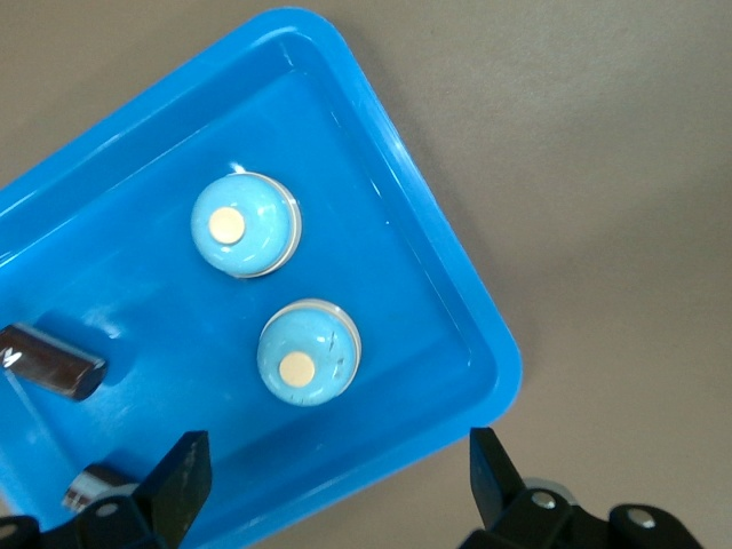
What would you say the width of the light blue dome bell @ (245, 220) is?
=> 0.062 metres
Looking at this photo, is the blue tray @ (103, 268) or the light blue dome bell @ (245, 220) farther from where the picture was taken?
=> the blue tray
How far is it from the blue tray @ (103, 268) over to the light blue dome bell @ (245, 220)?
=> 0.121 metres
